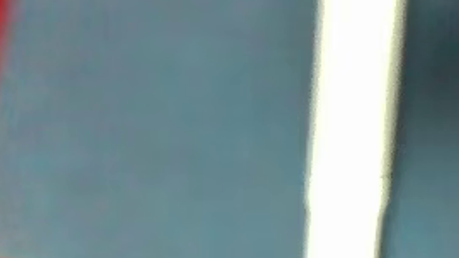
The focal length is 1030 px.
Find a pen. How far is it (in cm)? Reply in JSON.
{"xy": [361, 60], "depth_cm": 24.4}
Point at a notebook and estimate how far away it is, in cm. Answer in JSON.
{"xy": [148, 111], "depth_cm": 25.1}
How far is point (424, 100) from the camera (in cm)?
25.4
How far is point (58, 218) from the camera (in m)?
0.256
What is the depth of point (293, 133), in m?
0.253
